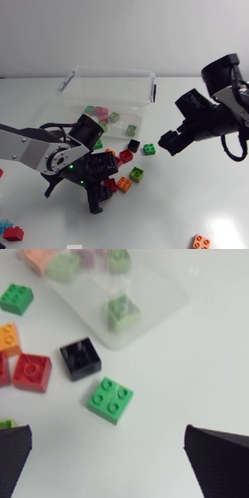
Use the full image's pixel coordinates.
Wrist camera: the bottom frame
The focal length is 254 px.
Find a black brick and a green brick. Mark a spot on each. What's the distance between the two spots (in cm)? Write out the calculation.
Black brick: at (80, 356), depth ≈ 24.8 cm
Green brick: at (111, 398), depth ≈ 22.7 cm
Difference in the image plane ≈ 5.0 cm
Depth difference = 24.8 − 22.7 = 2.1 cm
Distance = √(difference in the image plane² + depth difference²) = √(5.0² + 2.1²) = 5.4 cm
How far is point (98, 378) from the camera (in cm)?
25.6
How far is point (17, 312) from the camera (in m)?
0.288
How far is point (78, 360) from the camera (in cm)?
24.1
